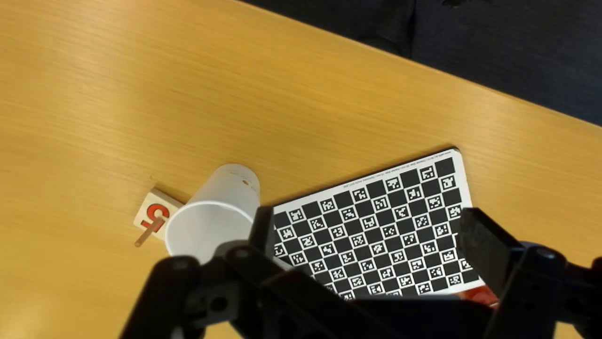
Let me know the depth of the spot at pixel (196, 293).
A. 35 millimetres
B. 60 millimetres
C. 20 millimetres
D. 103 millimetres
D.
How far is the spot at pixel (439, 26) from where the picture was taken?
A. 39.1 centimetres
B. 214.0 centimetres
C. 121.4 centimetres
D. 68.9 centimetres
C.
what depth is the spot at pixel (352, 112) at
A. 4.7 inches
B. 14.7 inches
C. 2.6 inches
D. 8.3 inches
B.
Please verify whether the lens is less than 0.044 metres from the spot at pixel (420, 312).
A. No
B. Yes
A.
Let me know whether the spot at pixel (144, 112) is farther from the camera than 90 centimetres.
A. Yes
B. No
B.
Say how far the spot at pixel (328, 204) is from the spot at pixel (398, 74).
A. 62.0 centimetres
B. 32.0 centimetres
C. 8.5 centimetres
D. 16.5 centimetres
D.
